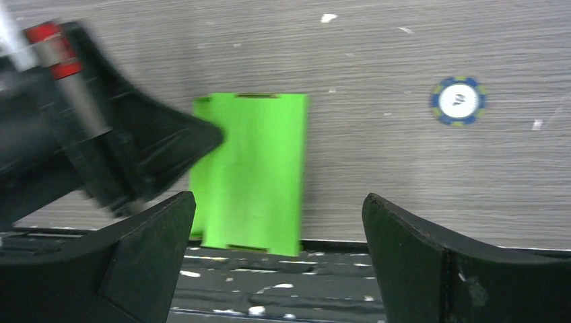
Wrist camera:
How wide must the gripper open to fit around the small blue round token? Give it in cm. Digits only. 4.0
